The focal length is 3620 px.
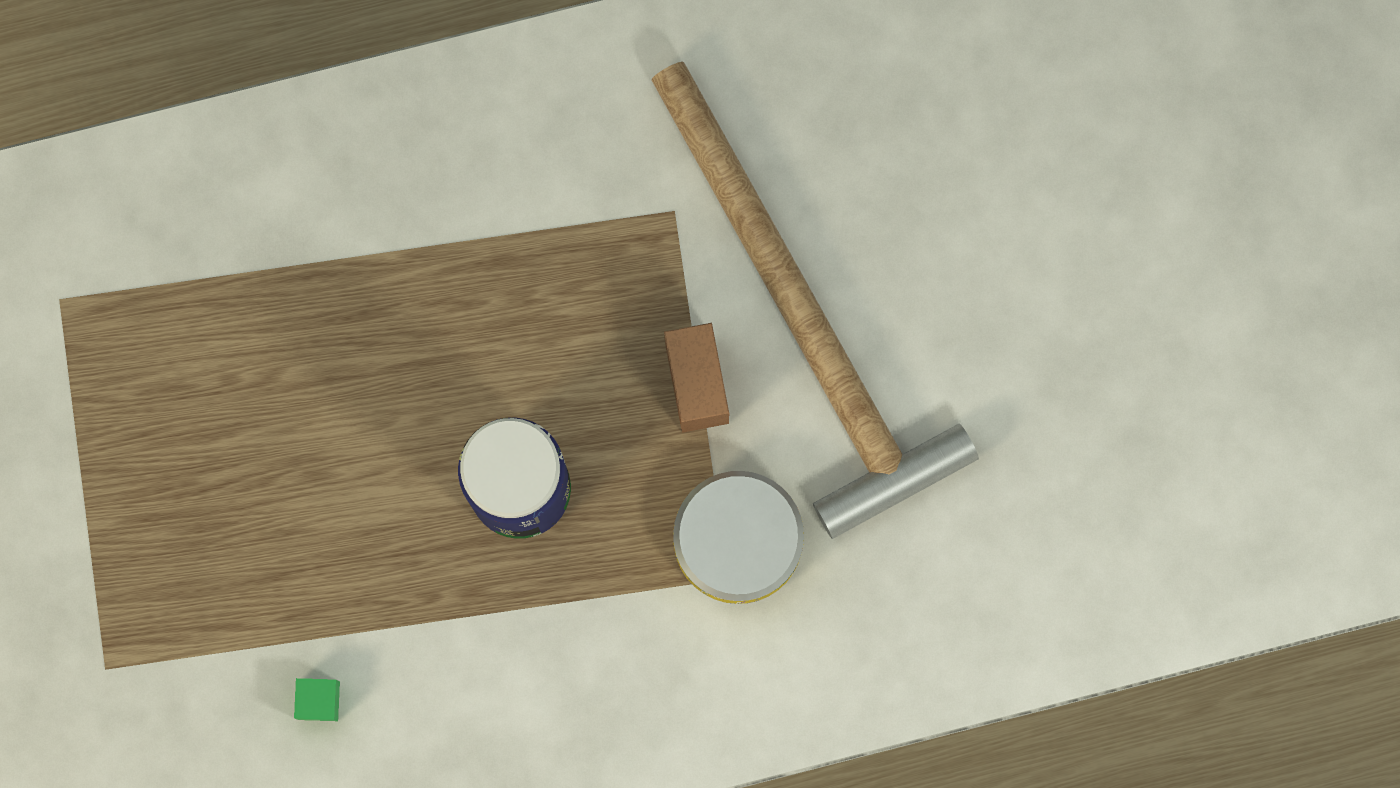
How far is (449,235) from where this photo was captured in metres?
2.41

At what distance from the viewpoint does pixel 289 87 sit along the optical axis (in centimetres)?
242.7

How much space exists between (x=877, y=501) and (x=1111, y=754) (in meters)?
0.94

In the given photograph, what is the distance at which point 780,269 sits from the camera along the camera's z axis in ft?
7.82

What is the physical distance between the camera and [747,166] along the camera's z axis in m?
2.42

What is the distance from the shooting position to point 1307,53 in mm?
2429

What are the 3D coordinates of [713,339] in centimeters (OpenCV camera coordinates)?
(0.9, -3.5, 234.5)

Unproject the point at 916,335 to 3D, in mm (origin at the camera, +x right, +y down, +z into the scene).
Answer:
(144, -39, 2405)

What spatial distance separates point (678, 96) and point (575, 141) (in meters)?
0.08

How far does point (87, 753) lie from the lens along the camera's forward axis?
2.37 m

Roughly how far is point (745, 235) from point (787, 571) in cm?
22.5

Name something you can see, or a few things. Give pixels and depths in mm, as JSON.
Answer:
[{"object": "box", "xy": [696, 377], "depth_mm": 2341}, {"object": "jar", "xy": [514, 477], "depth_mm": 2259}]

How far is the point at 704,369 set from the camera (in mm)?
2342

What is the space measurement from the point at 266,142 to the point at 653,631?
0.42 m

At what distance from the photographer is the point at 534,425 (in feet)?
7.43
